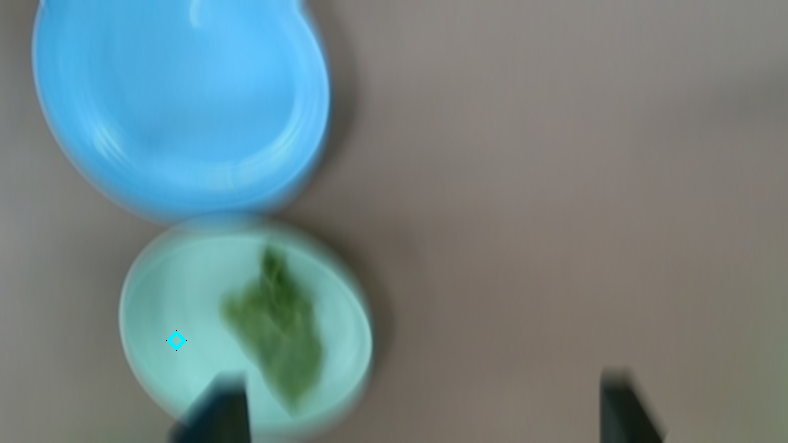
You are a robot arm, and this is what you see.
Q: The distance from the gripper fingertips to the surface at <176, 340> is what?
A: Around 0.401 m.
